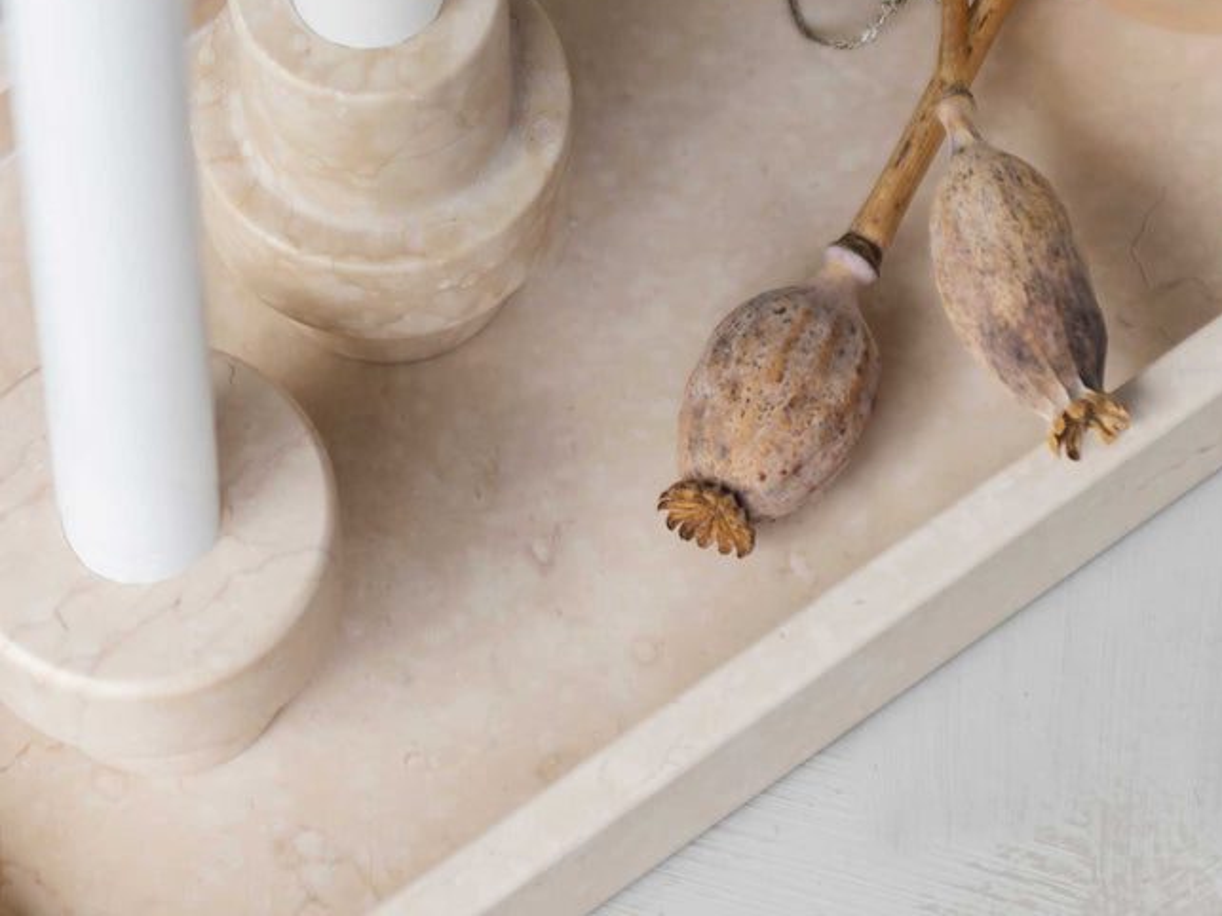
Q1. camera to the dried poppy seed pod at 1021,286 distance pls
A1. about 63.3 centimeters

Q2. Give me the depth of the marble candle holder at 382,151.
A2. about 61.8 centimeters

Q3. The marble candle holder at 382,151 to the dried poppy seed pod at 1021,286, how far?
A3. about 9.4 centimeters

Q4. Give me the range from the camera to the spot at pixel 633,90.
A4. about 69.3 centimeters

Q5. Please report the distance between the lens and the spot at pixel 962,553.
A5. about 64.0 centimeters

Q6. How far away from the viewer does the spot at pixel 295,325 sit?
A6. about 67.0 centimeters

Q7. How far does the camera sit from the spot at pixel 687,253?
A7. about 68.1 centimeters

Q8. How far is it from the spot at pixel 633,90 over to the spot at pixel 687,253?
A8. about 2.9 centimeters

